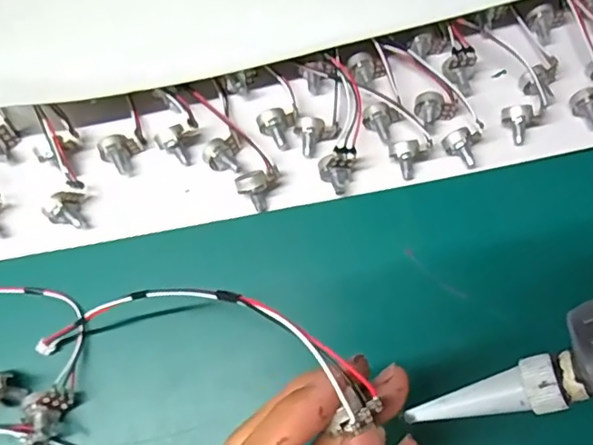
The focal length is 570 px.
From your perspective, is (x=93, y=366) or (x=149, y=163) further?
(x=149, y=163)

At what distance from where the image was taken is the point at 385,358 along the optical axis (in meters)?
0.281

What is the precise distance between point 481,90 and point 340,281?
0.467 feet

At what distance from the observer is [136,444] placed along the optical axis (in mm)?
276

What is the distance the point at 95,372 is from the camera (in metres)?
0.290

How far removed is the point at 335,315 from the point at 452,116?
13.1 cm

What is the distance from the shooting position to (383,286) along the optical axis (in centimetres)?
29.6

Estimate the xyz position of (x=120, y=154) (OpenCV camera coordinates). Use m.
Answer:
(-0.093, -0.036, 0.310)

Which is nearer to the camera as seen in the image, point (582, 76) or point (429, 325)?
point (429, 325)

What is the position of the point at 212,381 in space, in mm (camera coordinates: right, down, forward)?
(-41, 78, 282)

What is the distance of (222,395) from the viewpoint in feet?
0.920

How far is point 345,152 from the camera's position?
297mm

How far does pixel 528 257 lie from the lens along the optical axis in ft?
0.955

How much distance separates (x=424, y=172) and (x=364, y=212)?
40 millimetres

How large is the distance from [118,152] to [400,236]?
15.6 centimetres

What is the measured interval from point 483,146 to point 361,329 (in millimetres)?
123

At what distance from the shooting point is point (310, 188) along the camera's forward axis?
309 mm

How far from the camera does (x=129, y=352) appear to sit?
290mm

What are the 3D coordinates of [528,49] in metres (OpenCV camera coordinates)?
(0.139, -0.104, 0.333)

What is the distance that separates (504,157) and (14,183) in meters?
0.267

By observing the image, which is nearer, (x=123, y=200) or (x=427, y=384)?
(x=427, y=384)
